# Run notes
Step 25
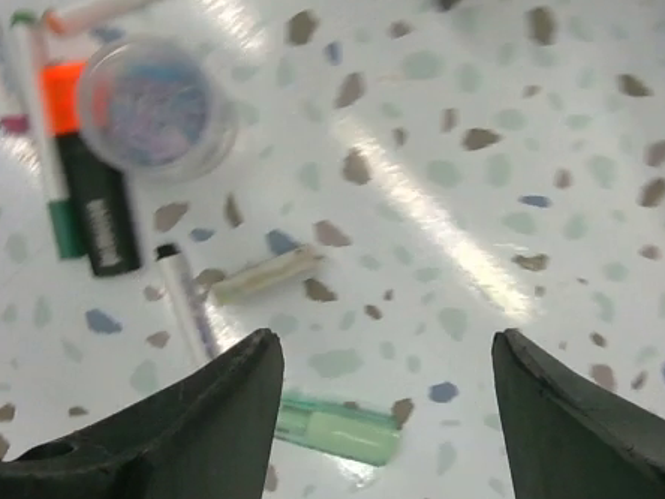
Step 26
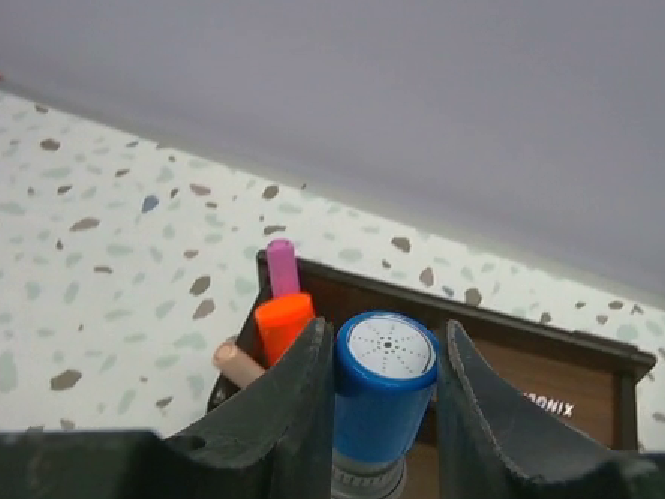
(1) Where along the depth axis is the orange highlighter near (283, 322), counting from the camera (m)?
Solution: 0.267 meters
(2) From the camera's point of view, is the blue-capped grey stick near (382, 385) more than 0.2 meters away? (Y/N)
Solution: N
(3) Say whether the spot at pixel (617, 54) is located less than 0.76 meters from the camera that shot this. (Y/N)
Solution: Y
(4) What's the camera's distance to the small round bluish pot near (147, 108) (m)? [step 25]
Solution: 0.281 meters
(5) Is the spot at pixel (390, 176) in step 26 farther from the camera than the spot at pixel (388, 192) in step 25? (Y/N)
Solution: Y
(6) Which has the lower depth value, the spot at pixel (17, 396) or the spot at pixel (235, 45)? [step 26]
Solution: the spot at pixel (17, 396)
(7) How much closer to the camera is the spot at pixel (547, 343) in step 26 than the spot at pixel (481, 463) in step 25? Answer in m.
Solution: 0.052 meters
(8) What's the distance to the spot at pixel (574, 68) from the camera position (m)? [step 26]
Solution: 0.410 meters
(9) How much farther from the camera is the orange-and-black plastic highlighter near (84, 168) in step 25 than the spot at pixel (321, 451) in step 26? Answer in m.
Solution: 0.200 meters
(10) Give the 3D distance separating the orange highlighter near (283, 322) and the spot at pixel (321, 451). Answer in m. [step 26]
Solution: 0.167 meters
